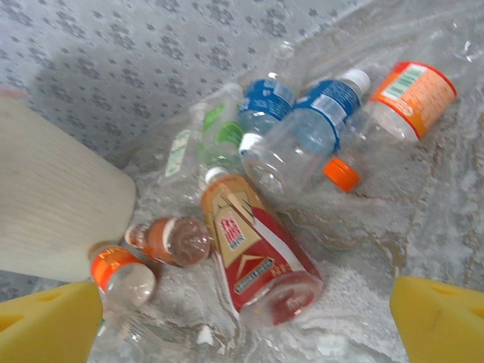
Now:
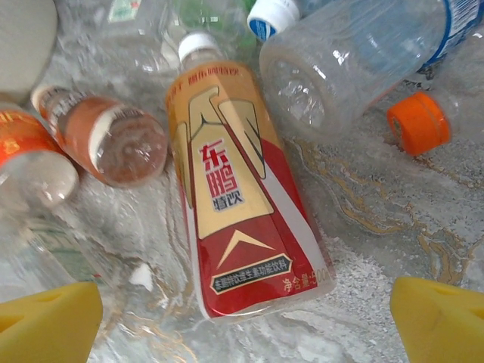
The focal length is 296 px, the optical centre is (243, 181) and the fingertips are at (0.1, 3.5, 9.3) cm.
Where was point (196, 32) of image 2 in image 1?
[212, 167]
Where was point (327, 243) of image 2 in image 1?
[319, 267]
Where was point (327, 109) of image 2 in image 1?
[280, 181]
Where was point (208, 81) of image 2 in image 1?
[219, 187]
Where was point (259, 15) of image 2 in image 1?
[244, 148]
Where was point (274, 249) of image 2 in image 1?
[263, 256]
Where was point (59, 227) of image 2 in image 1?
[145, 321]
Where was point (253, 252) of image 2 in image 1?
[253, 262]
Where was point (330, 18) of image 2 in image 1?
[268, 138]
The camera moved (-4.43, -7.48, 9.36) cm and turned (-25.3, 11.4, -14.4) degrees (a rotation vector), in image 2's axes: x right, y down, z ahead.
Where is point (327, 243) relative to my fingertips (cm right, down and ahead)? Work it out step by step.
Same point in image 1: (319, 267)
Lens distortion: small
Without the rotation = (319, 267) rotated by (25.3, -11.4, 14.4) degrees = (250, 142)
Parallax in y = 142 − 243 = -101 px
Pixels from centre = 142 − 181 = -39 px
Depth = (focal length × move down − pixels from centre × move ahead) ÷ parallax = (296 × (-7.48) − (-39) × 9.36) ÷ (-101) = (-2214.08 − (-365.04)) ÷ (-101) = -1849.04 ÷ (-101) = 18.3 cm
Right of the camera = (x − centre x) × depth ÷ focal length = (327 − 243) × 18.3 ÷ 296 = 5.2 cm
Down from the camera = (y − centre y) × depth ÷ focal length = (243 − 181) × 18.3 ÷ 296 = 3.8 cm
From the fingertips = (right, down, depth) − fingertips = (5.2, 3.8, 18.3) − (0.1, 3.5, 9.3) = (5.1, 0.3, 9.0) cm
Would the fingertips close on that exact spot? no
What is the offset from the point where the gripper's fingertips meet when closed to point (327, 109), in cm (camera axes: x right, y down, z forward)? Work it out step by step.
Same point in image 1: (280, 181)
Lens distortion: small
Without the rotation = (280, 181) rotated by (25.3, -11.4, 14.4) degrees = (238, 45)
Parallax in x = 238 − 327 = -89 px
Pixels from centre = 238 − 243 = -5 px
Depth = (focal length × move right − pixels from centre × move ahead) ÷ parallax = (296 × (-4.43) − (-5) × 9.36) ÷ (-89) = (-1311.28 − (-46.8)) ÷ (-89) = -1264.48 ÷ (-89) = 14.2 cm
Right of the camera = (x − centre x) × depth ÷ focal length = (327 − 243) × 14.2 ÷ 296 = 4.0 cm
Down from the camera = (y − centre y) × depth ÷ focal length = (109 − 181) × 14.2 ÷ 296 = -3.5 cm
From the fingertips = (right, down, depth) − fingertips = (4.0, -3.5, 14.2) − (0.1, 3.5, 9.3) = (3.9, -7.0, 4.9) cm
Would the fingertips close on that exact spot? no
